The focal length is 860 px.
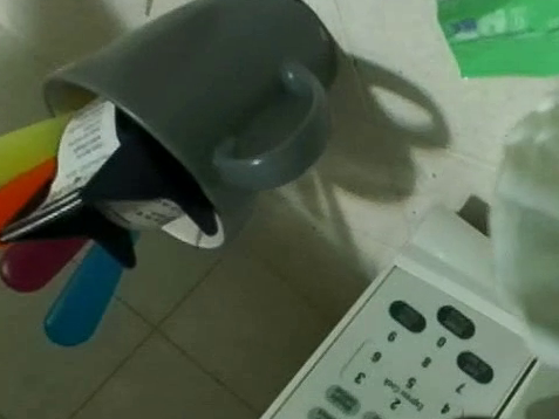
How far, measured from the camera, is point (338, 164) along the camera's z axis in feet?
1.581

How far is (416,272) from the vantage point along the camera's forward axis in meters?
0.380

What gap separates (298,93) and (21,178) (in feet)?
0.430

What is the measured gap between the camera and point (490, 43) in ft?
0.953

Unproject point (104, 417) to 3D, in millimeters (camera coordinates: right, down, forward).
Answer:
(-123, 151, 649)

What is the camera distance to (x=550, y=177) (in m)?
0.152

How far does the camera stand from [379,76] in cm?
39.1

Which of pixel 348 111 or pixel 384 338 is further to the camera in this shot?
pixel 348 111

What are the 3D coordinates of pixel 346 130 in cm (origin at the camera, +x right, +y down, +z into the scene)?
(3.5, -4.0, 44.6)

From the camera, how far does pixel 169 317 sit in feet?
2.224

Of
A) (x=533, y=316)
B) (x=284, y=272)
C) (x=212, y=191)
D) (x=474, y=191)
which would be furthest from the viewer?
(x=284, y=272)

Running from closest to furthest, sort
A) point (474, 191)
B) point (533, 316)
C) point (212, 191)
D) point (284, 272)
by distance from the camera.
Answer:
point (533, 316) < point (212, 191) < point (474, 191) < point (284, 272)

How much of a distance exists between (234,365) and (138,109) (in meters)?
0.372

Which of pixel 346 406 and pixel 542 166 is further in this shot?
pixel 346 406

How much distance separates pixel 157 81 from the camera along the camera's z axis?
1.150 ft

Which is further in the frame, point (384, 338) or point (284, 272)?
point (284, 272)

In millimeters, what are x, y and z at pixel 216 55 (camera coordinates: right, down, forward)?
(-23, -61, 364)

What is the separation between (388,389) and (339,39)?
15.6cm

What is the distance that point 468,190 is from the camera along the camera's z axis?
0.409 metres

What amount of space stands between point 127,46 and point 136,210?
66 mm

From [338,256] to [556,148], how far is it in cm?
42.8

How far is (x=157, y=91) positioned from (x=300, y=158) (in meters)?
0.059

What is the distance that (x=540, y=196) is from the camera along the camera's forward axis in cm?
15.2
